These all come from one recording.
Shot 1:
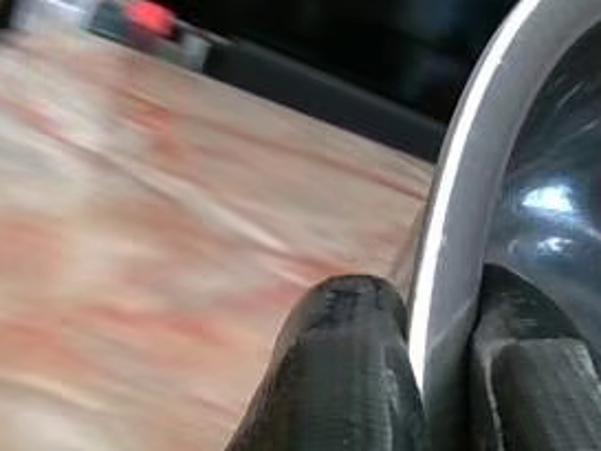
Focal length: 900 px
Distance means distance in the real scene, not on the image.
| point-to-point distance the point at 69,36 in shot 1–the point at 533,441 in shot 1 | 32.8 inches |
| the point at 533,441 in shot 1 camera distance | 2.5 inches |
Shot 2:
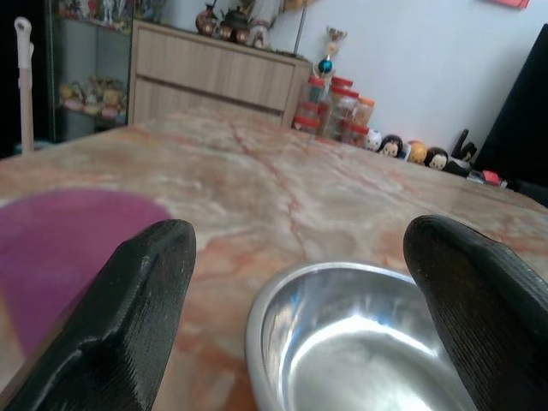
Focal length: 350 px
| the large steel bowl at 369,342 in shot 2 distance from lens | 9.3 inches |
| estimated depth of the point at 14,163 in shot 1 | 20.4 inches |
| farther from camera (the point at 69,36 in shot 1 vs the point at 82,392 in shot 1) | the point at 69,36 in shot 1 |
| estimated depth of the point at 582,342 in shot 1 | 3.0 inches |
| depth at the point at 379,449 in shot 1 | 2.4 inches |
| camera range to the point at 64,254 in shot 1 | 17.4 inches |
